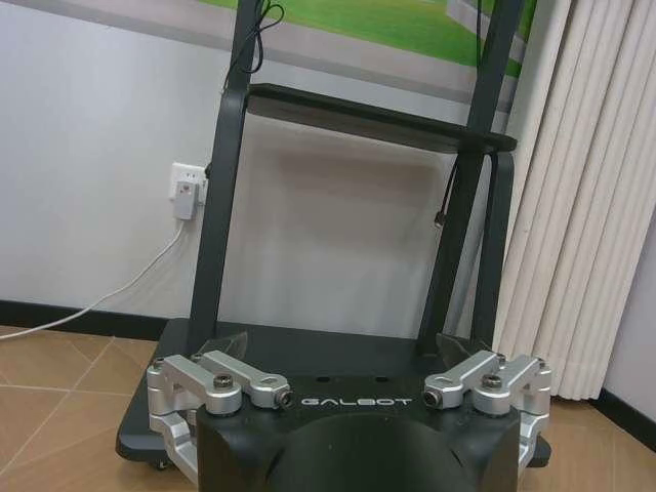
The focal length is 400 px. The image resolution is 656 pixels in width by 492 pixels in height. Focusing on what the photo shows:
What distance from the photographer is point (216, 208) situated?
0.647 metres

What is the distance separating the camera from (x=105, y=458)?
23.47 inches

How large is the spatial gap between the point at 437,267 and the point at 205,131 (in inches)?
23.92

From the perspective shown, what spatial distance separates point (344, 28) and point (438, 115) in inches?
11.44

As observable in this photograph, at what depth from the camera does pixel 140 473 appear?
0.583 meters

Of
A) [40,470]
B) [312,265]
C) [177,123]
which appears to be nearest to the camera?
[40,470]

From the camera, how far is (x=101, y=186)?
0.881 metres

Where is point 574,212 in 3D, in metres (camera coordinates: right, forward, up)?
(0.570, 0.891, 0.081)

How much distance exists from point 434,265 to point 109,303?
770mm

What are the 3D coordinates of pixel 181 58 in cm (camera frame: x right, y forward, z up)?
(-29.7, 84.6, 40.4)

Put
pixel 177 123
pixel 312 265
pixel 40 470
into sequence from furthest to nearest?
pixel 312 265, pixel 177 123, pixel 40 470

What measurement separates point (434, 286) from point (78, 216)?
823mm

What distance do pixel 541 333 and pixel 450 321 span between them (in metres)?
0.211

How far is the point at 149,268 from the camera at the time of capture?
931 millimetres

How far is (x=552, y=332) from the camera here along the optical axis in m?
0.939

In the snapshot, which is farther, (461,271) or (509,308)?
(461,271)

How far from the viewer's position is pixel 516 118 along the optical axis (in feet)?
2.945

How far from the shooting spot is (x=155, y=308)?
95.4 centimetres

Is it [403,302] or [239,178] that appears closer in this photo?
[239,178]

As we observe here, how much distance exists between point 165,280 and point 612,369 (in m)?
1.124

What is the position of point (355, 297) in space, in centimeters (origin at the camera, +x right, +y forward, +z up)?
(8.6, 101.8, -12.5)

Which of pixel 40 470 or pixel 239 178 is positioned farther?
pixel 239 178

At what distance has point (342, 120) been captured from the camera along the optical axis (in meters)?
0.698
